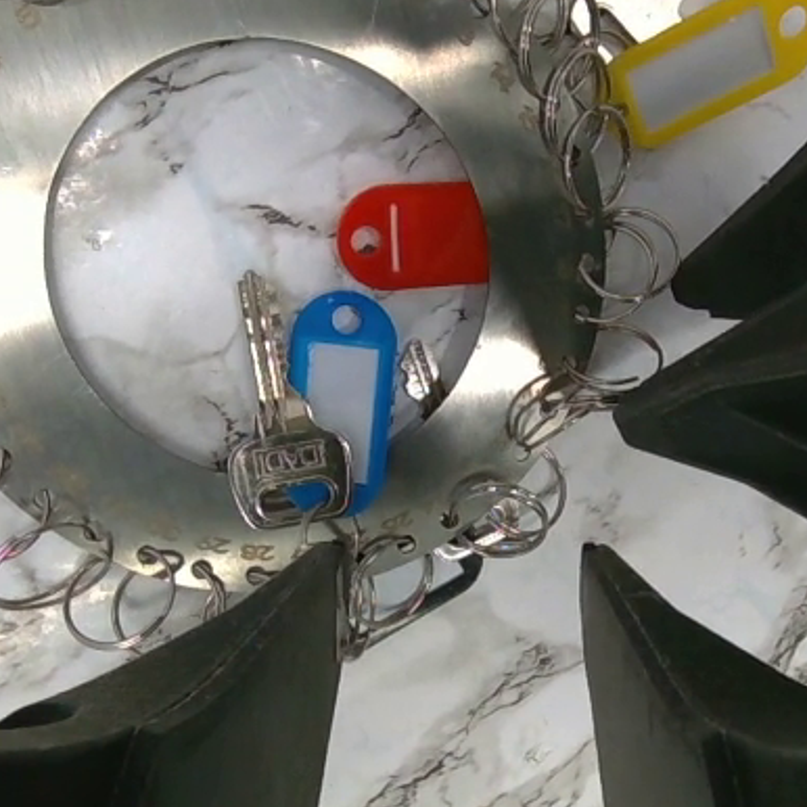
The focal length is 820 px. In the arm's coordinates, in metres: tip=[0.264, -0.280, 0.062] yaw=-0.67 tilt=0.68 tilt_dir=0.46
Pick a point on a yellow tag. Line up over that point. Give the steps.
Yellow tag: at (753, 40)
Where the gripper would land: (406, 491)
Error right in the picture ≈ 0.075 m
Error up in the picture ≈ 0.098 m
Picture right, in the arm's axes = (cos(yaw), sin(yaw)) = (cos(-0.67), sin(-0.67)) = (0.784, -0.621)
Picture up, in the arm's axes = (-sin(yaw), cos(yaw)) = (0.621, 0.784)
Move = error right × picture right + error up × picture up = 0.075 × (0.784, -0.621) + 0.098 × (0.621, 0.784) = (0.120, 0.030) m
Target = tip + move = (0.264, -0.280) + (0.120, 0.030) = (0.384, -0.250) m
Length of the move = √(0.120² + 0.030²) = 0.124 m
Lined up already (within 0.02 m)? 0.124 ≥ 0.02, so no
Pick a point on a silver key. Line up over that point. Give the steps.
Silver key: at (423, 385)
Where the gripper would land: (406, 491)
Error right in the picture ≈ 0.005 m
Error up in the picture ≈ 0.024 m
Picture right, in the arm's axes = (cos(yaw), sin(yaw)) = (cos(-0.67), sin(-0.67)) = (0.784, -0.621)
Picture up, in the arm's axes = (-sin(yaw), cos(yaw)) = (0.621, 0.784)
Move = error right × picture right + error up × picture up = 0.005 × (0.784, -0.621) + 0.024 × (0.621, 0.784) = (0.019, 0.016) m
Target = tip + move = (0.264, -0.280) + (0.019, 0.016) = (0.283, -0.264) m
Length of the move = √(0.019² + 0.016²) = 0.025 m
Lined up already (within 0.02 m)? 0.025 ≥ 0.02, so no
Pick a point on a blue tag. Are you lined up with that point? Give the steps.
Blue tag: at (346, 339)
Where the gripper would land: (406, 491)
Error right in the picture ≈ -0.012 m
Error up in the picture ≈ 0.036 m
Picture right, in the arm's axes = (cos(yaw), sin(yaw)) = (cos(-0.67), sin(-0.67)) = (0.784, -0.621)
Picture up, in the arm's axes = (-sin(yaw), cos(yaw)) = (0.621, 0.784)
Move = error right × picture right + error up × picture up = -0.012 × (0.784, -0.621) + 0.036 × (0.621, 0.784) = (0.013, 0.036) m
Target = tip + move = (0.264, -0.280) + (0.013, 0.036) = (0.277, -0.244) m
Length of the move = √(0.013² + 0.036²) = 0.038 m
Lined up (within 0.02 m)? 0.038 ≥ 0.02, so no
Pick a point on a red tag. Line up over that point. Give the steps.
Red tag: at (404, 235)
Where the gripper would land: (406, 491)
Error right in the picture ≈ 0.000 m
Error up in the picture ≈ 0.058 m
Picture right, in the arm's axes = (cos(yaw), sin(yaw)) = (cos(-0.67), sin(-0.67)) = (0.784, -0.621)
Picture up, in the arm's axes = (-sin(yaw), cos(yaw)) = (0.621, 0.784)
Move = error right × picture right + error up × picture up = 0.000 × (0.784, -0.621) + 0.058 × (0.621, 0.784) = (0.036, 0.045) m
Target = tip + move = (0.264, -0.280) + (0.036, 0.045) = (0.300, -0.235) m
Length of the move = √(0.036² + 0.045²) = 0.058 m
Lined up already (within 0.02 m)? 0.058 ≥ 0.02, so no
